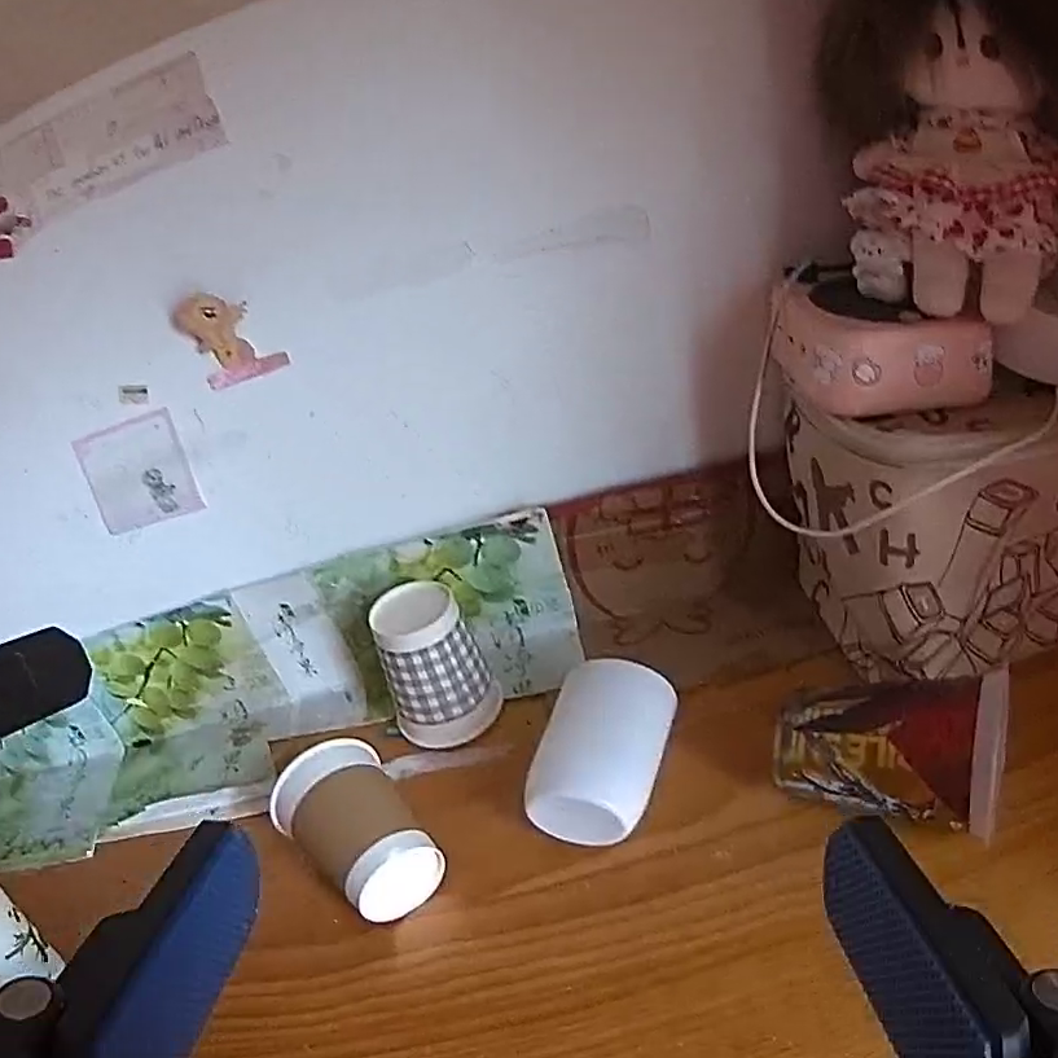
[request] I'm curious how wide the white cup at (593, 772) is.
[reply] approx. 0.06 m
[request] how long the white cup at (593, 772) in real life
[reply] approx. 0.10 m
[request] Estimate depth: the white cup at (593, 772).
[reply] approx. 0.38 m
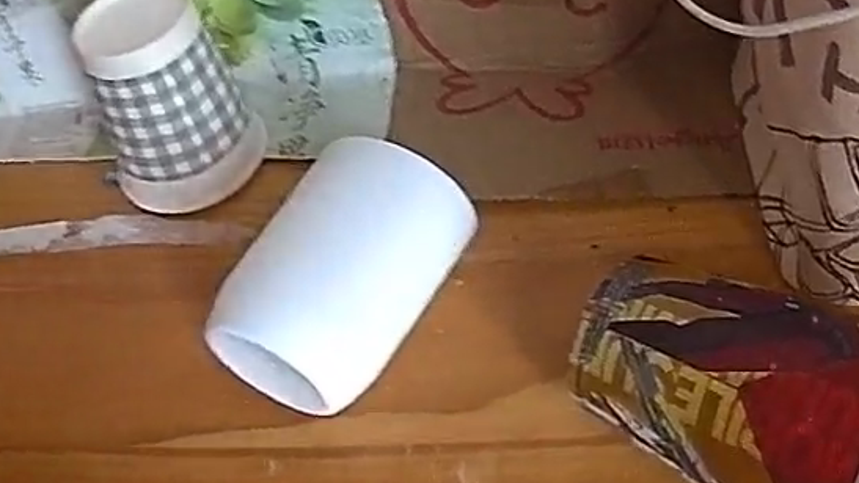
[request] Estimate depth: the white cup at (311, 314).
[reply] approx. 0.32 m
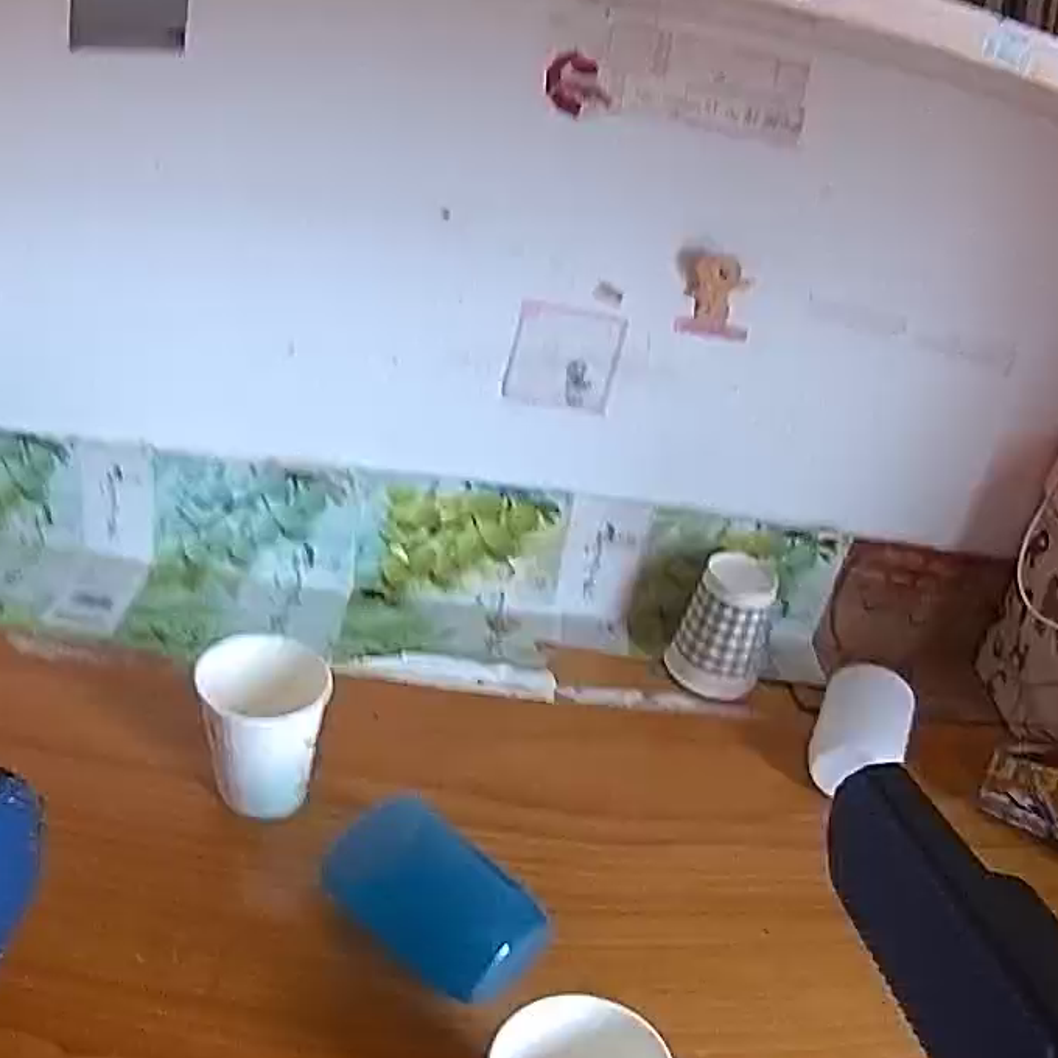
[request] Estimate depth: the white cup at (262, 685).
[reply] approx. 0.51 m
